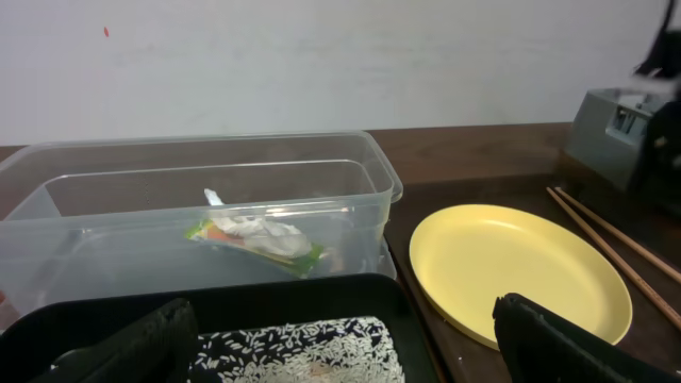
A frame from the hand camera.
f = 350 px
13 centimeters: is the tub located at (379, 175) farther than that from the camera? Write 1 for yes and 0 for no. 1
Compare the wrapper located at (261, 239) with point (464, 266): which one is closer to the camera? wrapper located at (261, 239)
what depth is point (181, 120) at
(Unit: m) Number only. 0.555
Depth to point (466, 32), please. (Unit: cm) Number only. 56.8
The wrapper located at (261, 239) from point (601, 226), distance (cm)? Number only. 38.6
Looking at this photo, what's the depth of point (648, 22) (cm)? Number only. 62.0
